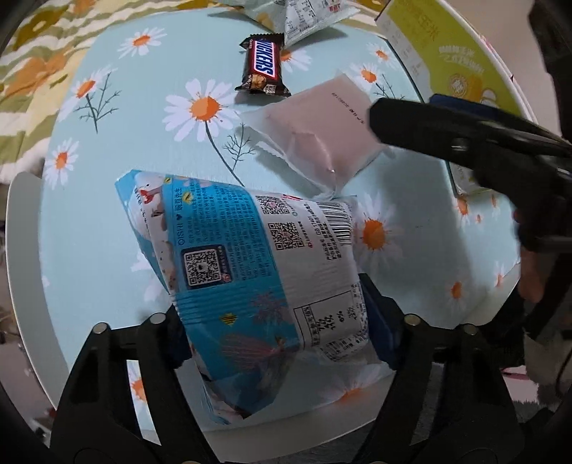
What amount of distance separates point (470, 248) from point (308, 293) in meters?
0.247

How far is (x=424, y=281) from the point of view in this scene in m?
0.169

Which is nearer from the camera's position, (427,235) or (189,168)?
(189,168)

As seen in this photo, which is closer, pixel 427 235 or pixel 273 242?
pixel 273 242

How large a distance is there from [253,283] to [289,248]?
0.020m

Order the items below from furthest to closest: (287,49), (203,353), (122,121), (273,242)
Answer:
(287,49)
(122,121)
(273,242)
(203,353)

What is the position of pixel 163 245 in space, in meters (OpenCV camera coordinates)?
(-0.044, 0.009, 0.070)

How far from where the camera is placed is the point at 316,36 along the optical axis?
185mm

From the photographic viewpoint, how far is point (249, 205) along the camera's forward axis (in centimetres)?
8.9

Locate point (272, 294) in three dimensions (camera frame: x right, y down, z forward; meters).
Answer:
(-0.005, 0.028, 0.079)

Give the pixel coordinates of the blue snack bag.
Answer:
[250, 271]

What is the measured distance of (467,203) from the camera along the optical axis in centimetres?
20.9

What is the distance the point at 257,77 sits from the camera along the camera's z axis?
14.6cm

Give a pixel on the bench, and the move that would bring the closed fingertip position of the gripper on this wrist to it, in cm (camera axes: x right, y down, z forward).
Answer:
[107, 214], offset (-12.3, -3.8, -1.4)

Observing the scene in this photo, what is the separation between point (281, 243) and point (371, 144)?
4.72 inches

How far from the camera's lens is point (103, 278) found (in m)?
0.107

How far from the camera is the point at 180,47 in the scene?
0.497ft

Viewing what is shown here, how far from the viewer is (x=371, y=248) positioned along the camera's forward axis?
0.514ft

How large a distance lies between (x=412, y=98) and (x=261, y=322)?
28.0 centimetres
